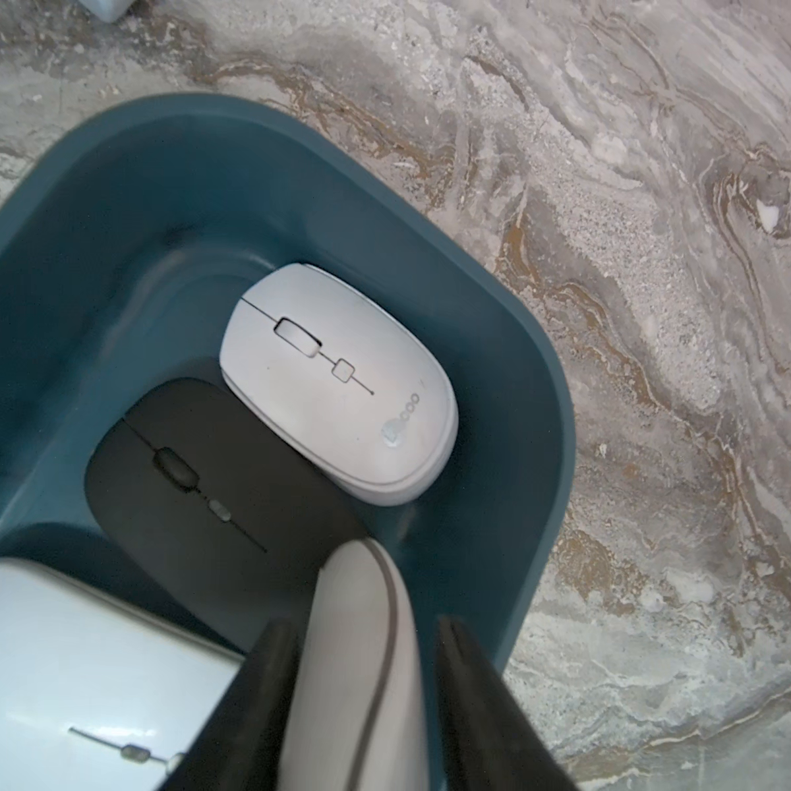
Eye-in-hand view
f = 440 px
[request] If this image were rotated a full 360 degrees, on which side of the pale mouse at (37, 672) would the white mouse at (338, 383) be, right or left?
[reply] right
[request] In the camera's view, which direction should the gripper travel to reach the black mouse at (207, 492), left or right?
[reply] left
[request] From the camera, which is not to the right of the other, the pale mouse at (37, 672) or the white mouse at (338, 383)?
[reply] the pale mouse
